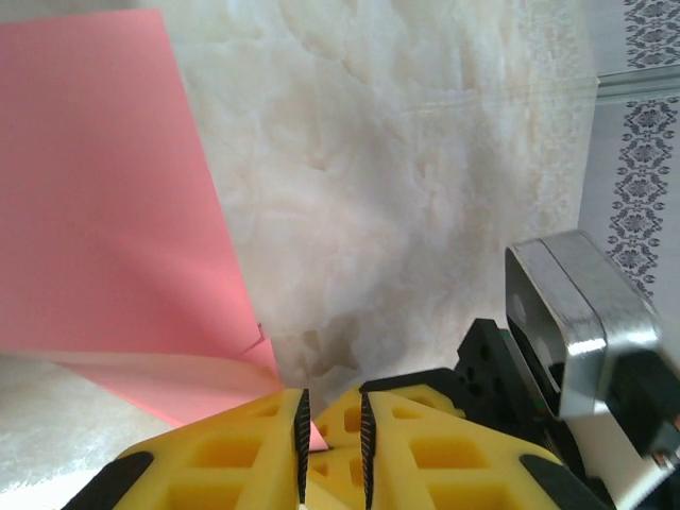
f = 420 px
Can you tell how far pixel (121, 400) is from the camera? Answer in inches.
It's about 4 inches away.
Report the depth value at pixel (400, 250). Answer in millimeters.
It's about 221 millimeters away.
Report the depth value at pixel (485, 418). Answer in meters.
It's roughly 0.15 meters from the lens.
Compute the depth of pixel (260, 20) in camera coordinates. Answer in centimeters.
13 centimeters, roughly.
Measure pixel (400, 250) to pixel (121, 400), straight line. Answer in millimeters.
approx 149 millimeters
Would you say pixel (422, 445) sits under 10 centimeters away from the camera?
yep
